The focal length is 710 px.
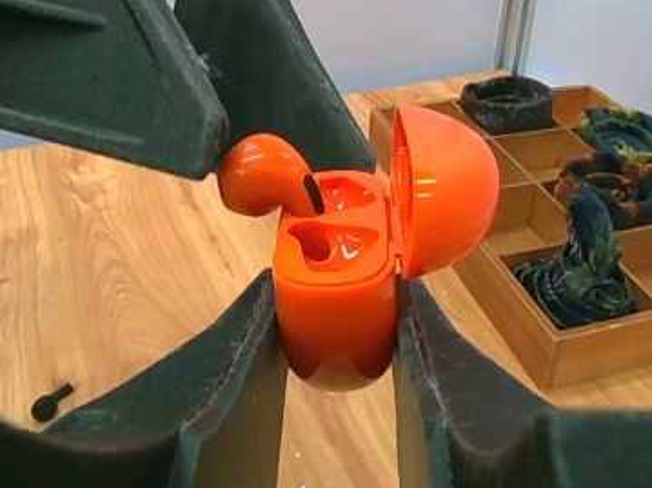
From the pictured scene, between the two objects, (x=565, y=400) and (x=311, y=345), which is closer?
(x=311, y=345)

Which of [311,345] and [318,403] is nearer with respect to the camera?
[311,345]

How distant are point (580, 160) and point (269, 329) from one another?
513 mm

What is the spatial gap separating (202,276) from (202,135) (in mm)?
451

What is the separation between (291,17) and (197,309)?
36.8 centimetres

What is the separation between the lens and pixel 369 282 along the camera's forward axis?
111mm

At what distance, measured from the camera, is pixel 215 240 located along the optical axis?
1.969ft

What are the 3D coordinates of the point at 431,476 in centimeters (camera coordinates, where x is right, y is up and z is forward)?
(1.0, -2.1, 6.4)

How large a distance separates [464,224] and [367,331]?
0.023m

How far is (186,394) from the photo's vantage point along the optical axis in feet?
0.283

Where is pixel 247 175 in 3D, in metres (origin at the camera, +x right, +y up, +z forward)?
(-0.013, 0.012, 0.123)

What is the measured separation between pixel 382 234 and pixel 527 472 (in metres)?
0.080

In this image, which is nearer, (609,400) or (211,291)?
(609,400)

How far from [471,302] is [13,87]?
44.1 centimetres

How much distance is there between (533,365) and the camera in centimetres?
47.1

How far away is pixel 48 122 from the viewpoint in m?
0.134

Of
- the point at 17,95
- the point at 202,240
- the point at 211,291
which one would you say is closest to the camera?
the point at 17,95

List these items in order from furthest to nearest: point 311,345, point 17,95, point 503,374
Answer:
1. point 17,95
2. point 311,345
3. point 503,374

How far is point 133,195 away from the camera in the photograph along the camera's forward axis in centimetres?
65.4

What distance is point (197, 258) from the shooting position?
57.9 cm

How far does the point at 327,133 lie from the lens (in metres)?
0.171

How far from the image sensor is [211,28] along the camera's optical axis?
19.4 centimetres

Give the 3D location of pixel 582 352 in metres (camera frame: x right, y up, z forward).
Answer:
(0.166, -0.071, 0.452)
